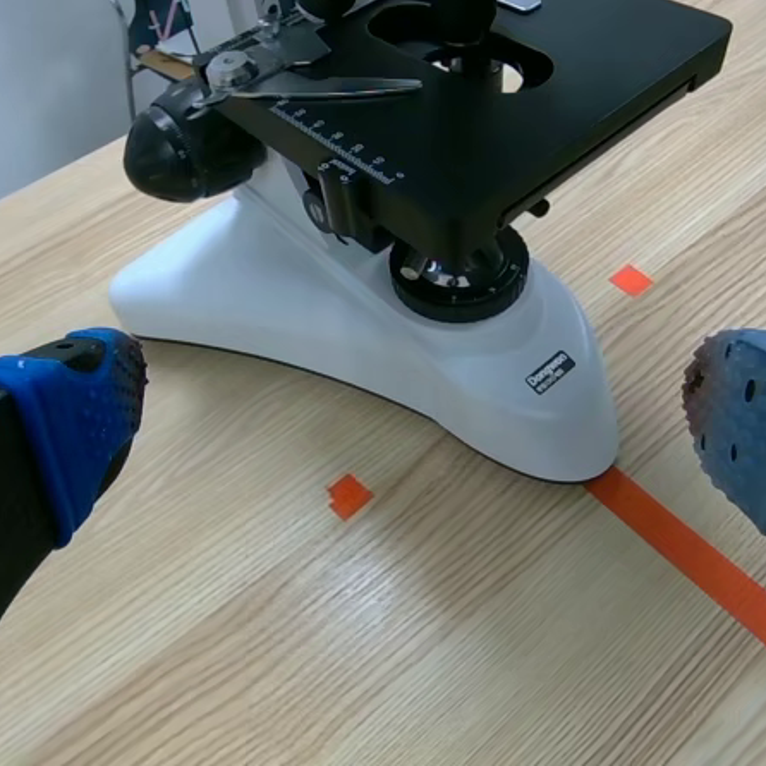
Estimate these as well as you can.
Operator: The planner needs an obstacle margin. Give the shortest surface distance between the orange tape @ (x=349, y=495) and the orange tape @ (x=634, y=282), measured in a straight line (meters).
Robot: 0.20
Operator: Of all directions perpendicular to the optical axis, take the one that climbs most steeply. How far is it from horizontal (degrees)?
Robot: 36
